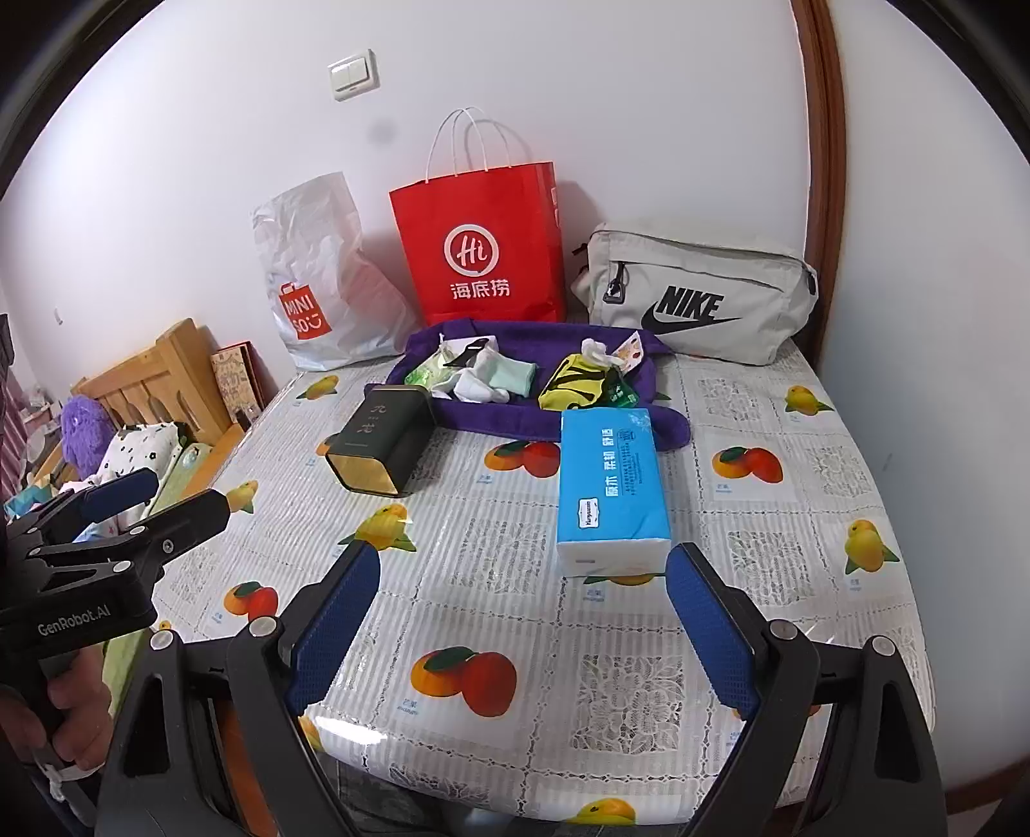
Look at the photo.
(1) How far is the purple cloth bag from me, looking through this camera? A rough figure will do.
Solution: Roughly 45 cm.
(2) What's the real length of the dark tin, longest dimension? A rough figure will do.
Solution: Roughly 14 cm.
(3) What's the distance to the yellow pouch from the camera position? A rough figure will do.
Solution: Roughly 47 cm.
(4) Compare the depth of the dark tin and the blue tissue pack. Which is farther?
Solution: The dark tin.
